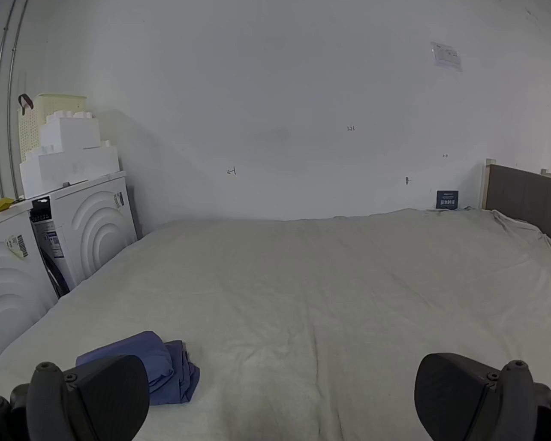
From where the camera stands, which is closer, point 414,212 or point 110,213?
point 110,213

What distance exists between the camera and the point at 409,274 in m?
0.63

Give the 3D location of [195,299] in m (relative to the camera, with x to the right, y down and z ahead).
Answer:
(-0.210, 0.205, 0.592)

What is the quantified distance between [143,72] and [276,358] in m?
1.53

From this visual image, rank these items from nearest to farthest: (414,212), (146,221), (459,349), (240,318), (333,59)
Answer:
(459,349), (240,318), (333,59), (414,212), (146,221)

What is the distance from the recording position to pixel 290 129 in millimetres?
1215

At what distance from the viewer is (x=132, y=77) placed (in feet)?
3.68

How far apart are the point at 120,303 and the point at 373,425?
2.196ft

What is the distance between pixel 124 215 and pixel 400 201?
61.03 inches

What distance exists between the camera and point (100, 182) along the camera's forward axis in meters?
0.97

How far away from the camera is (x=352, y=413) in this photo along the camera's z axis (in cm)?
27.9

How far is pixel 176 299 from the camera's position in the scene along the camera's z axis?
1.949ft

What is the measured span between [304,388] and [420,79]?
1549 millimetres

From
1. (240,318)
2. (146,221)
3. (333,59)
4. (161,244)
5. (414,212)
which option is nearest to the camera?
(240,318)

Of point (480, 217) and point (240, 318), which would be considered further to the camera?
point (480, 217)

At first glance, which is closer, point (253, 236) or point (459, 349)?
point (459, 349)

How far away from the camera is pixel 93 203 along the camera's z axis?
911mm

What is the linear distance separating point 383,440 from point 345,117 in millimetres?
1309

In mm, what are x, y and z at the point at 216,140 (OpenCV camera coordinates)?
(-314, -428, 1239)

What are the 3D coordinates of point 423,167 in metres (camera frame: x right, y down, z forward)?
(0.861, -0.323, 1.237)

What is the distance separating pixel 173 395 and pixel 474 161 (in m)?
1.83

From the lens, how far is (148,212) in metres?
1.36

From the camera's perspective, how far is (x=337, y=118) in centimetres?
119.0
